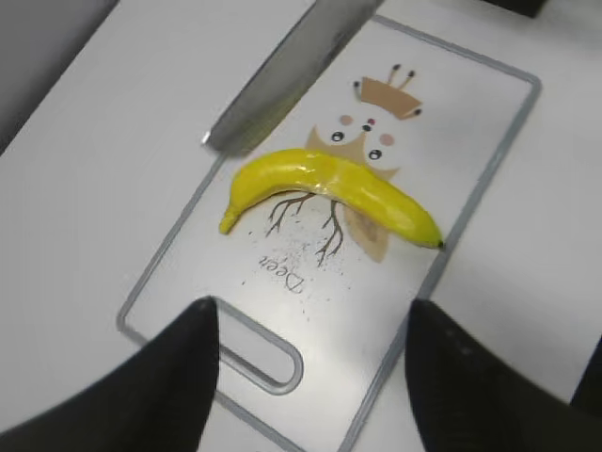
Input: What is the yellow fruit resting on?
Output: The cutting board
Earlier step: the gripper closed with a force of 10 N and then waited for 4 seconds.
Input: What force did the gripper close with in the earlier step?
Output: The gripper closed with a force of 10 N.
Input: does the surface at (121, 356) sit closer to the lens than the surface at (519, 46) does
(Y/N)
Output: Y.
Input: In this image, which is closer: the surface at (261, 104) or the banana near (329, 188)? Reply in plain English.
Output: The banana near (329, 188) is nearer the lens.
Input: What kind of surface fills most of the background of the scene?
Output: It is a plain, white, flat surface like a tabletop.
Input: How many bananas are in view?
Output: One
